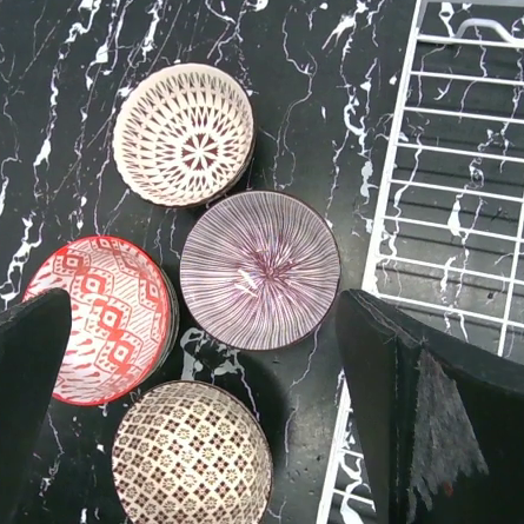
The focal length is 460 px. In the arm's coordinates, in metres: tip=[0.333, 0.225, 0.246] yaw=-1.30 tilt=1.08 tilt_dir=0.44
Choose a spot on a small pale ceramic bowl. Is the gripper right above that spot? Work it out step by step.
Small pale ceramic bowl: pixel (192, 458)
Going straight down, the gripper lands at: (291, 312)
Error right in the picture ≈ -0.060 m
Error up in the picture ≈ -0.093 m
Picture right, in the arm's axes = (cos(yaw), sin(yaw)) = (cos(-1.30), sin(-1.30)) = (0.267, -0.964)
Picture up, in the arm's axes = (-sin(yaw), cos(yaw)) = (0.964, 0.267)
Move = error right · picture right + error up · picture up = -0.060 · (0.267, -0.964) + (-0.093) · (0.964, 0.267) = (-0.106, 0.033) m
Target = tip + move = (0.333, 0.225) + (-0.106, 0.033) = (0.227, 0.258) m
Distance to move = √((-0.106)² + 0.033²) = 0.111 m
Lined up (within 0.02 m)? 0.111 ≥ 0.02, so no
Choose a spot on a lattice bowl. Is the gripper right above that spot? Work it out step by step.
Lattice bowl: pixel (184, 128)
Going straight down, the gripper lands at: (291, 312)
Error right in the picture ≈ -0.087 m
Error up in the picture ≈ 0.155 m
Picture right, in the arm's axes = (cos(yaw), sin(yaw)) = (cos(-1.30), sin(-1.30)) = (0.267, -0.964)
Picture up, in the arm's axes = (-sin(yaw), cos(yaw)) = (0.964, 0.267)
Move = error right · picture right + error up · picture up = -0.087 · (0.267, -0.964) + 0.155 · (0.964, 0.267) = (0.126, 0.125) m
Target = tip + move = (0.333, 0.225) + (0.126, 0.125) = (0.459, 0.350) m
Distance to move = √(0.126² + 0.125²) = 0.177 m
Lined up (within 0.02 m)? 0.177 ≥ 0.02, so no
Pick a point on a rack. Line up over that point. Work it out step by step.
Rack: pixel (488, 246)
Going straight down, the gripper lands at: (291, 312)
Error right in the picture ≈ 0.140 m
Error up in the picture ≈ 0.046 m
Picture right, in the arm's axes = (cos(yaw), sin(yaw)) = (cos(-1.30), sin(-1.30)) = (0.267, -0.964)
Picture up, in the arm's axes = (-sin(yaw), cos(yaw)) = (0.964, 0.267)
Move = error right · picture right + error up · picture up = 0.140 · (0.267, -0.964) + 0.046 · (0.964, 0.267) = (0.082, -0.123) m
Target = tip + move = (0.333, 0.225) + (0.082, -0.123) = (0.415, 0.102) m
Distance to move = √(0.082² + (-0.123)²) = 0.148 m
Lined up to begin with (within 0.02 m)? 0.148 ≥ 0.02, so no
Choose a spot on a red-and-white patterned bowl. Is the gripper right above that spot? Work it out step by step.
Red-and-white patterned bowl: pixel (124, 329)
Going straight down, the gripper lands at: (291, 312)
Error right in the picture ≈ -0.132 m
Error up in the picture ≈ -0.011 m
Picture right, in the arm's axes = (cos(yaw), sin(yaw)) = (cos(-1.30), sin(-1.30)) = (0.267, -0.964)
Picture up, in the arm's axes = (-sin(yaw), cos(yaw)) = (0.964, 0.267)
Move = error right · picture right + error up · picture up = -0.132 · (0.267, -0.964) + (-0.011) · (0.964, 0.267) = (-0.046, 0.124) m
Target = tip + move = (0.333, 0.225) + (-0.046, 0.124) = (0.287, 0.349) m
Distance to move = √((-0.046)² + 0.124²) = 0.132 m
Lined up (within 0.02 m)? 0.132 ≥ 0.02, so no
